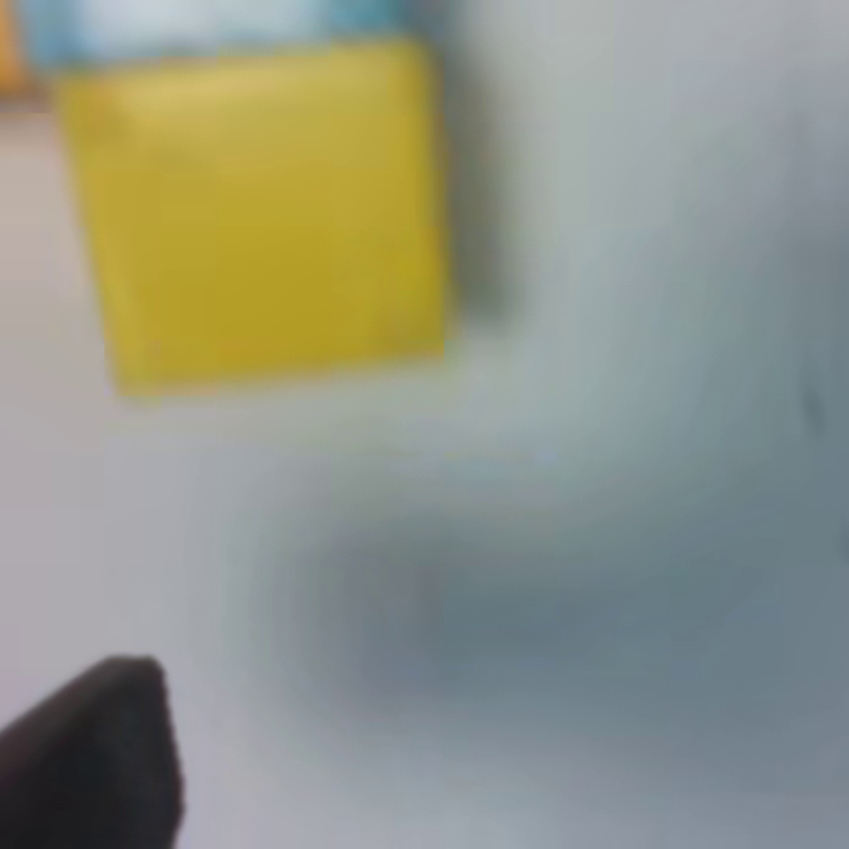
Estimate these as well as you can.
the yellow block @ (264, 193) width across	4.0 centimetres
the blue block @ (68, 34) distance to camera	11.9 centimetres
